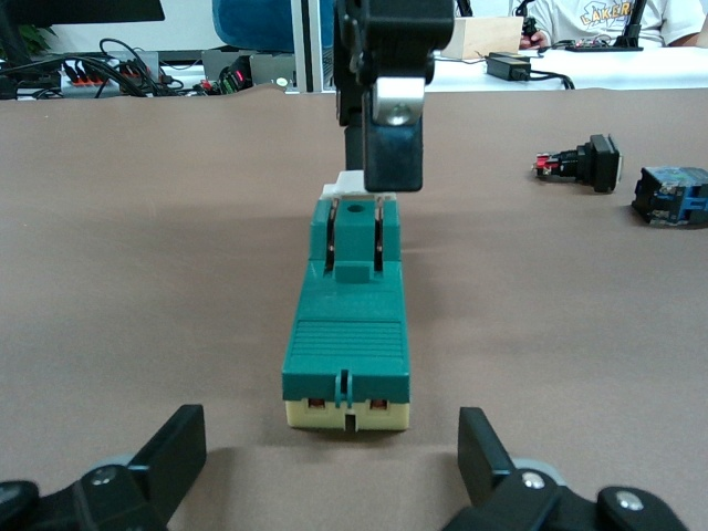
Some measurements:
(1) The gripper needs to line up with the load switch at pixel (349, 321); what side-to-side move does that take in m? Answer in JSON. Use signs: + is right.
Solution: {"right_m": 0.007}
